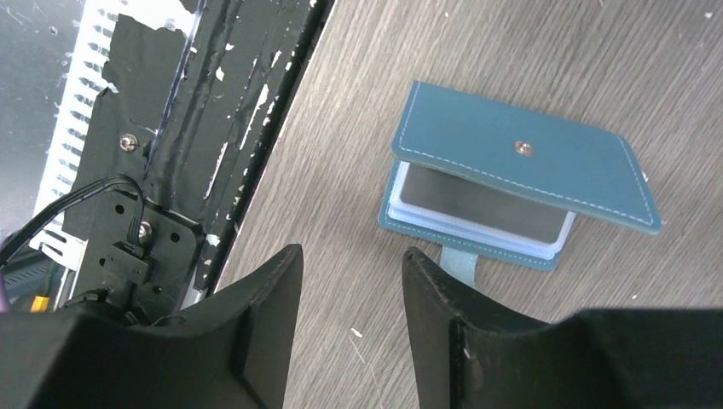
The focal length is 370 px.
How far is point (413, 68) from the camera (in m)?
0.201
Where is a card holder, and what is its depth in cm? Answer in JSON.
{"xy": [503, 168], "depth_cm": 14.0}
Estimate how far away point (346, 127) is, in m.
0.212
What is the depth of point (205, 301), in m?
0.089
